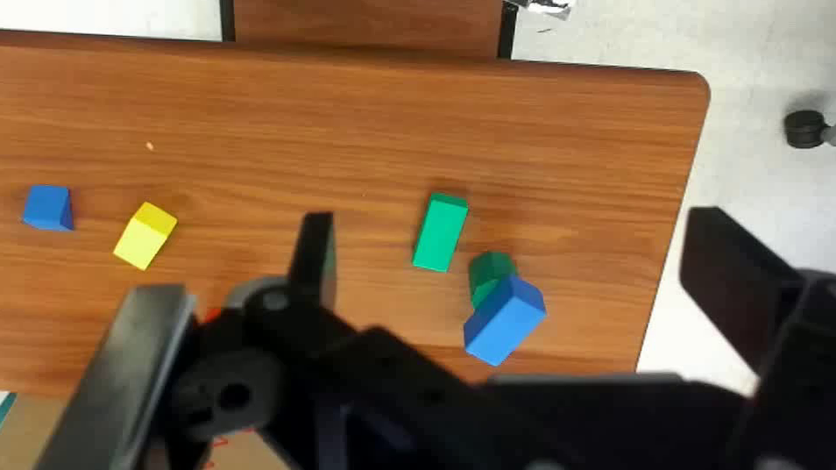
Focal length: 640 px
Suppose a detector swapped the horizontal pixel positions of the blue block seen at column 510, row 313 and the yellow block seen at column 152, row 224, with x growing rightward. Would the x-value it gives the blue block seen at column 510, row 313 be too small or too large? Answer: too small
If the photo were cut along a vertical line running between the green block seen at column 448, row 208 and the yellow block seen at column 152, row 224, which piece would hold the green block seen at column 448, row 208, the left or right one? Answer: right
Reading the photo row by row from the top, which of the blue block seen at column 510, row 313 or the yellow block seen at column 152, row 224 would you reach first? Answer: the yellow block
